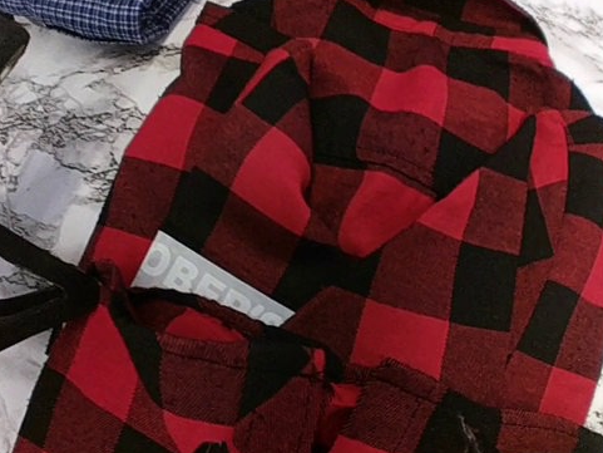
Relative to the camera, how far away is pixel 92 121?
24.2 cm

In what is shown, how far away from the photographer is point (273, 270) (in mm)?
193

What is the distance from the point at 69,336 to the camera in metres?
0.171

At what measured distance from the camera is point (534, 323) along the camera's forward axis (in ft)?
0.579

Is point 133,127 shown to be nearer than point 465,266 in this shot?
No

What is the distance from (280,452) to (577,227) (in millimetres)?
171

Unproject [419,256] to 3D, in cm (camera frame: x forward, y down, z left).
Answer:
(18.4, 1.3, -5.1)

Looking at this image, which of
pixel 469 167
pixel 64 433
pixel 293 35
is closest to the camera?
pixel 64 433

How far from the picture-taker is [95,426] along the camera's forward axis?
15.7 centimetres

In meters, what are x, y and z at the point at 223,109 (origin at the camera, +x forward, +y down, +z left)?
(0.220, -0.061, 0.041)

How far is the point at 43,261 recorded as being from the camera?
0.508 ft

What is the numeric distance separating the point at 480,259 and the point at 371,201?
5.8 cm

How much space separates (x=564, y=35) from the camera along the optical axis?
9.72 inches

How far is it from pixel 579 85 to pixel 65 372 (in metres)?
0.334

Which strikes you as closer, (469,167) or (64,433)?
(64,433)

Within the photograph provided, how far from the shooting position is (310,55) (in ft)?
0.707

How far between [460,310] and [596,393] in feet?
0.306
